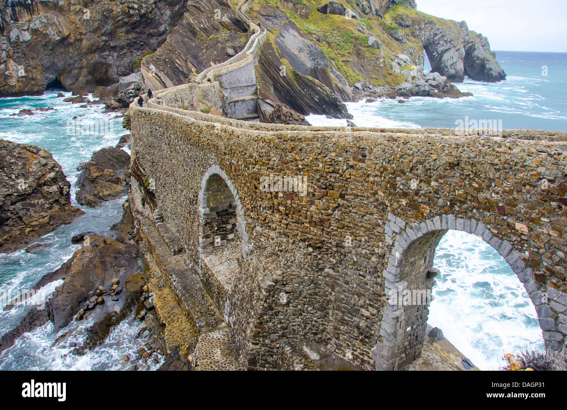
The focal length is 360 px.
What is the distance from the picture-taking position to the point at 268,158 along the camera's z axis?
26.7 feet

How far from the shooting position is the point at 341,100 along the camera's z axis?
1941 inches

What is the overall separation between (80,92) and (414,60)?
59.6 meters

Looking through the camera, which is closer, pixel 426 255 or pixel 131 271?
pixel 426 255

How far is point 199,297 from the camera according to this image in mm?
11094

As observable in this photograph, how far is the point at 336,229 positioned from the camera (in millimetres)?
7391

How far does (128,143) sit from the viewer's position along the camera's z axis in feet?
102

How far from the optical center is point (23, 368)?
1139 cm

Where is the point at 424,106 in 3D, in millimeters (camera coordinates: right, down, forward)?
(19614, -13715, 50188)

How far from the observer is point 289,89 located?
129 feet

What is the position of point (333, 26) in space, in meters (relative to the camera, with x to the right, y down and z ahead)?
(8.94, -31.68, 63.84)

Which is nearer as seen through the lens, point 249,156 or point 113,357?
point 249,156

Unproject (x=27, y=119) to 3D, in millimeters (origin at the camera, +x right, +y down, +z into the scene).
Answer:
(-29613, -9905, 41594)

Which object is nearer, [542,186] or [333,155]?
[542,186]

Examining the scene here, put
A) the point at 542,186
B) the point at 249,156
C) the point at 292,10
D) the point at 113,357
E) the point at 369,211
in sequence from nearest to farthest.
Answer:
the point at 542,186 < the point at 369,211 < the point at 249,156 < the point at 113,357 < the point at 292,10

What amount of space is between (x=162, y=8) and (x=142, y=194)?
50.6m

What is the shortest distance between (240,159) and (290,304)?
3667mm

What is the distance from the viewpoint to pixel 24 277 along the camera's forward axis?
16.1 m

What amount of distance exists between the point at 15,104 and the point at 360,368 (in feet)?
195

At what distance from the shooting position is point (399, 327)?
702 centimetres

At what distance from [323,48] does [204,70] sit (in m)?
28.5

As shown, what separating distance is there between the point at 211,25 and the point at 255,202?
42.8m

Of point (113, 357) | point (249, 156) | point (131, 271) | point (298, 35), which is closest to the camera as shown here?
point (249, 156)
